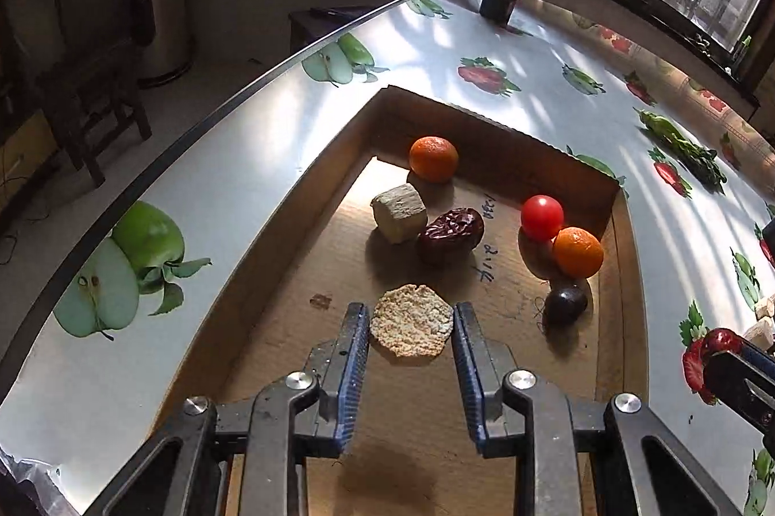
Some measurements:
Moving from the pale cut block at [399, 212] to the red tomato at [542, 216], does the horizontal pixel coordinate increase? yes
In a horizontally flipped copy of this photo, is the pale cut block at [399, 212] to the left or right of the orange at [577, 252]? right
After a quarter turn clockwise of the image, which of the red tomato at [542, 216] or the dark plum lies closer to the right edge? the red tomato
